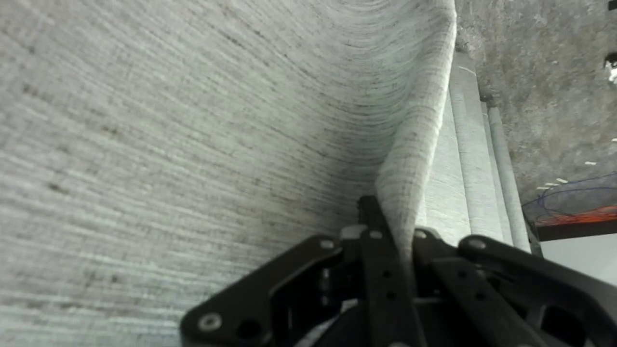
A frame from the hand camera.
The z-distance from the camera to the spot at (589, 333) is 9 cm.
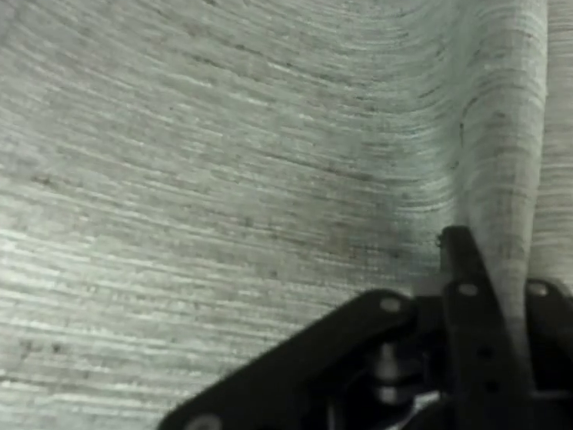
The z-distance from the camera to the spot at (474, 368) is 9 cm.
